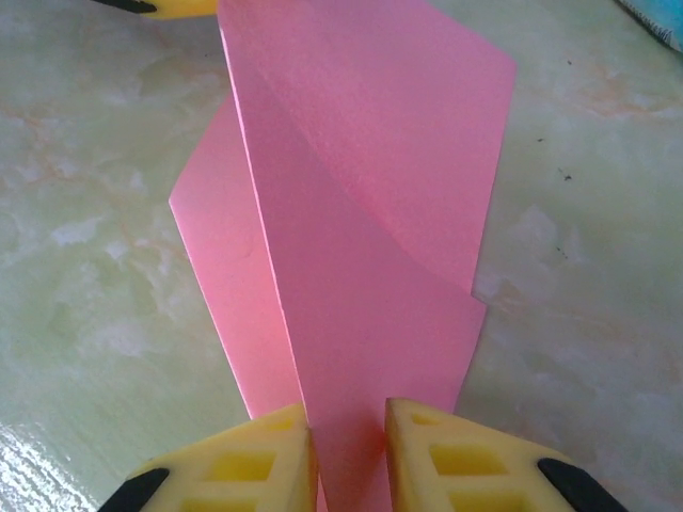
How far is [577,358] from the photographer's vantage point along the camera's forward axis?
0.393 feet

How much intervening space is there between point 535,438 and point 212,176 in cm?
12.3

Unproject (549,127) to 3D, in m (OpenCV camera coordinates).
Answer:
(0.074, -0.047, 0.150)

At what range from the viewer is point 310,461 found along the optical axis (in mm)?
76

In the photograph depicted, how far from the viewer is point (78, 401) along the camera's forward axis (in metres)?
0.109

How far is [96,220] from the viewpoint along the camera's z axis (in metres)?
0.129

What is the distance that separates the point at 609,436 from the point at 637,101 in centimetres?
12.4

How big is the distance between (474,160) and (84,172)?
0.424 feet

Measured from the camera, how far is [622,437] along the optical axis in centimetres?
11.2

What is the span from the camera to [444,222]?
0.429ft

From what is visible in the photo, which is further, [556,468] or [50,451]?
[50,451]

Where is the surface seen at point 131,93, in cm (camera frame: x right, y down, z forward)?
(-7.6, -5.8, 14.7)

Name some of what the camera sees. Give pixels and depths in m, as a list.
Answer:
- paper [363, 213]: 0.127 m

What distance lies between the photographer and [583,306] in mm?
126

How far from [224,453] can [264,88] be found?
11.7 cm

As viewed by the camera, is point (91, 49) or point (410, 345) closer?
point (410, 345)

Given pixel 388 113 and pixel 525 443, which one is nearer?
pixel 525 443

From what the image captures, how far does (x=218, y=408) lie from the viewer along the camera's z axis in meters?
0.110
